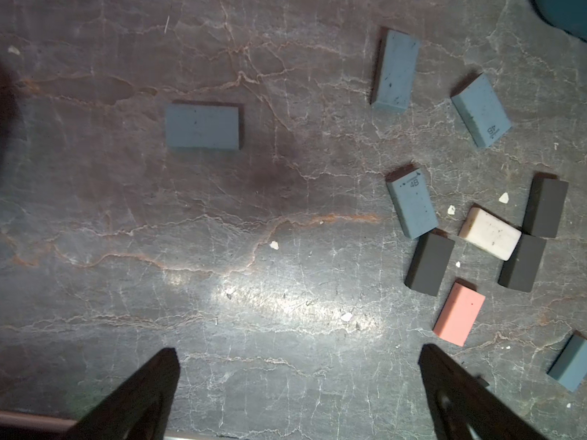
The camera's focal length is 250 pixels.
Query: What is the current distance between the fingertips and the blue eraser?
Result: 13.5 cm.
